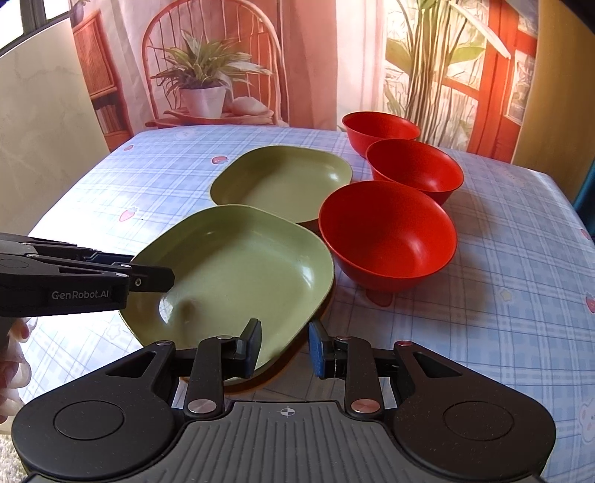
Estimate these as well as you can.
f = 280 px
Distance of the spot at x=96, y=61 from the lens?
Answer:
54.8 centimetres
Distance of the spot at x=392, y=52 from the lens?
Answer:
38.3 centimetres
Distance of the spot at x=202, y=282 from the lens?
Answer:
20.7 centimetres
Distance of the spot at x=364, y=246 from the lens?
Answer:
25.5 centimetres
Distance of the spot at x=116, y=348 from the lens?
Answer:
20.2 centimetres
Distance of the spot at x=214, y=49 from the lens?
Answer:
47.6 centimetres
